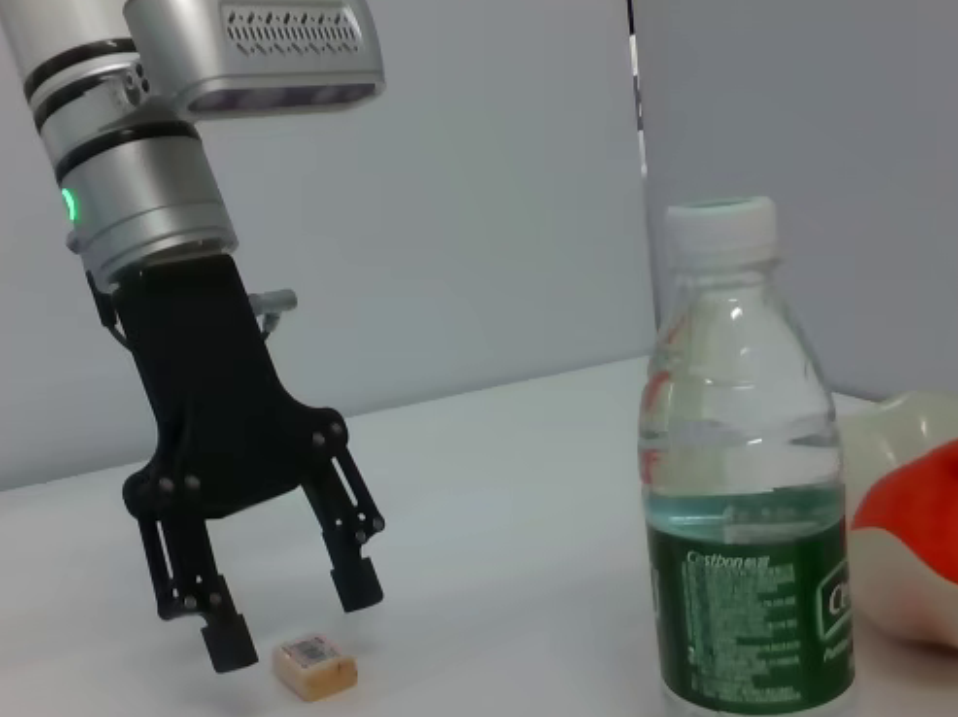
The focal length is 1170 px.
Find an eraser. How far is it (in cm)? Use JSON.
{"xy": [315, 669], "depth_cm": 45.0}
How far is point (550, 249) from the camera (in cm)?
93.2
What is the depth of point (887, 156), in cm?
71.9
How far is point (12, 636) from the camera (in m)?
0.548
